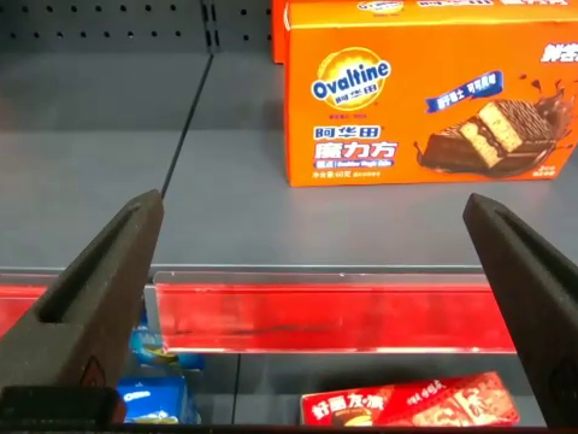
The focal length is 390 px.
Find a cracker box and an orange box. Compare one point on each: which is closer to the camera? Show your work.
Cracker box: pixel (467, 402), depth ≈ 48.0 cm
Orange box: pixel (447, 91), depth ≈ 22.6 cm
Comparison: 22.6 < 48.0
Closer: orange box
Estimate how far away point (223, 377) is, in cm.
62.1
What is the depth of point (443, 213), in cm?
24.6
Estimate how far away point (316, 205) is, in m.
0.252
